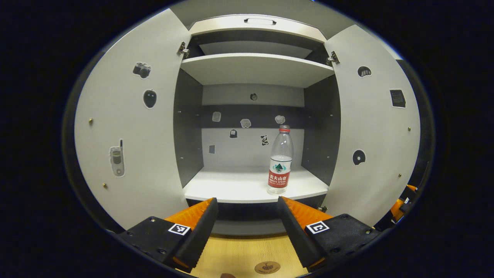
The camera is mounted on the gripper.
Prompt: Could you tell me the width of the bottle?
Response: Around 0.06 m, I'd say.

